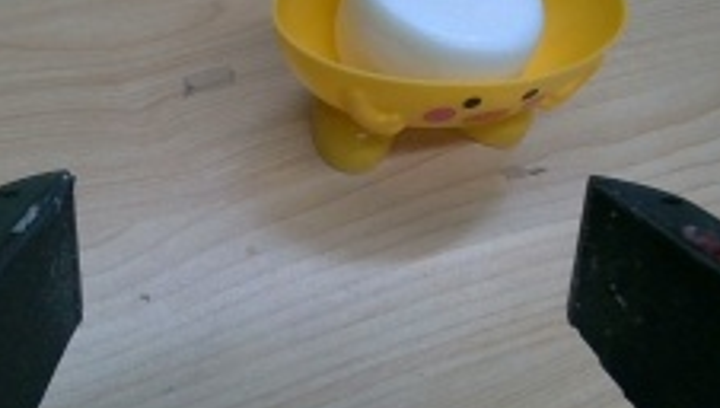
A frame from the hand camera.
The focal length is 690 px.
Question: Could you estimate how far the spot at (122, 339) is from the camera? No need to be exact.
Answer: That's 20 centimeters.

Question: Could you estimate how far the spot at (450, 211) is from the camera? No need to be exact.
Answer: That's 26 centimeters.

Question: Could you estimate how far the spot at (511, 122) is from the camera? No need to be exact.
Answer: That's 27 centimeters.

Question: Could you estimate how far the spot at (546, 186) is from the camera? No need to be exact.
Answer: That's 27 centimeters.

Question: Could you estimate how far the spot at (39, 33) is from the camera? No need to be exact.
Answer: That's 26 centimeters.

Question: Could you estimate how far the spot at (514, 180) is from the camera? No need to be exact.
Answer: That's 27 centimeters.

